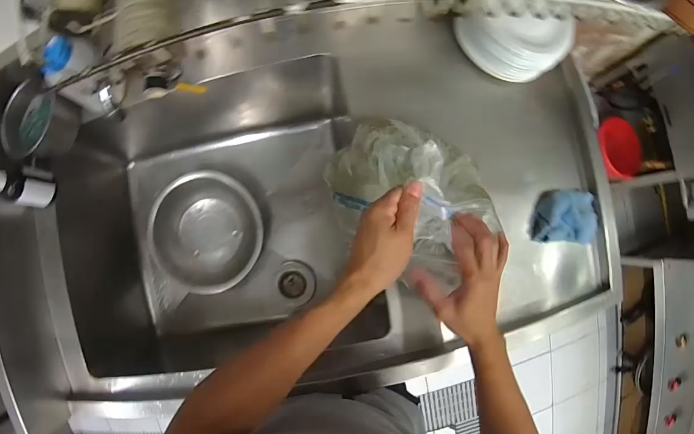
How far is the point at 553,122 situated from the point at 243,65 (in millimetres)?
599

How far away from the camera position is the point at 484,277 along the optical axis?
1.431ft

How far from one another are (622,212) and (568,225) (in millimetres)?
1296

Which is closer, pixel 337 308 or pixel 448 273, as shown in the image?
pixel 337 308

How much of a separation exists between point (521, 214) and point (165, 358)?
954 millimetres

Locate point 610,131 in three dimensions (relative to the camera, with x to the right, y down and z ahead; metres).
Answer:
(1.097, -0.360, 1.250)

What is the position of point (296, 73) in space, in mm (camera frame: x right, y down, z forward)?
(-99, -282, 697)

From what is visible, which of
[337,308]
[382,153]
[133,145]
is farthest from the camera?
[133,145]

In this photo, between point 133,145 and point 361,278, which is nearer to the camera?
point 361,278

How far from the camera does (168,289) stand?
0.94 metres

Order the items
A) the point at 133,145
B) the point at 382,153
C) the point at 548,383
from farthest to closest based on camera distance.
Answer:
1. the point at 548,383
2. the point at 133,145
3. the point at 382,153

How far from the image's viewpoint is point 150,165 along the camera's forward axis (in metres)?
0.90

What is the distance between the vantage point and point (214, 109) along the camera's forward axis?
91.4 cm

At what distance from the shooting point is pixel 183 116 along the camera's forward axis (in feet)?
2.97

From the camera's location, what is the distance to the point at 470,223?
466 mm

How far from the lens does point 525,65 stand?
58.7 cm

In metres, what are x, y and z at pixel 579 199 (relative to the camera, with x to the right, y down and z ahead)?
(0.439, -0.035, 0.611)

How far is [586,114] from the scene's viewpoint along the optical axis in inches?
24.40

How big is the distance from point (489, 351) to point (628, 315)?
1.39 m

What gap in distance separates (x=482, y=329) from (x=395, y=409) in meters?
0.22

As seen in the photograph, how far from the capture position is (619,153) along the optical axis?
1232mm

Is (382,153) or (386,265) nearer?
(386,265)

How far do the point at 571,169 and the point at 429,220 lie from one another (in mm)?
412
